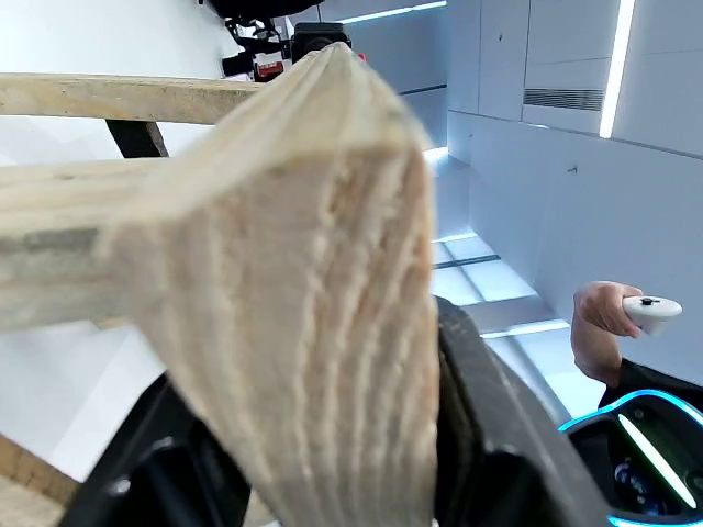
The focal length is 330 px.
I'd like the distance from the camera to the spot at pixel (9, 482). I need it in centimetres.
6.7 centimeters.
I'd like the distance from the camera to the spot at pixel (44, 493). I need it in centimetres.
7.1 centimeters.
I'd like the distance from the camera to the spot at pixel (465, 318). I need it in centimetres.
6.8 centimeters.
I'd like the distance from the camera to the spot at pixel (234, 172). I need it in centimetres.
5.1 centimeters.
I'd like the distance from the camera to the spot at pixel (336, 474). I need it in centimetres.
5.7 centimeters.
I'd like the distance from the camera to the spot at pixel (149, 406). I need it in centimetres.
6.1 centimeters.
